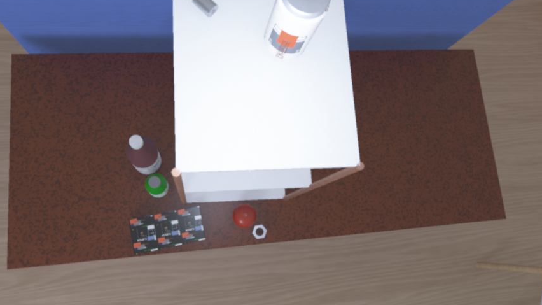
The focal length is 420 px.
est. distance the bottle @ (156, 185) to the battery @ (203, 2) - 56.7cm
real distance the point at (296, 24) to the box @ (166, 230) - 79.9cm
which nearer the point at (274, 174) vs the point at (296, 24) - The point at (296, 24)
straight-line distance the point at (200, 237) to the point at (389, 73) - 84.4cm
estimated depth of the battery @ (203, 2) - 69.6cm
lens-to-point at (299, 65) distance - 73.1cm
direct distance the point at (483, 265)–the point at (274, 174) - 149.1cm
distance from camera to the box @ (166, 230) - 120.7cm
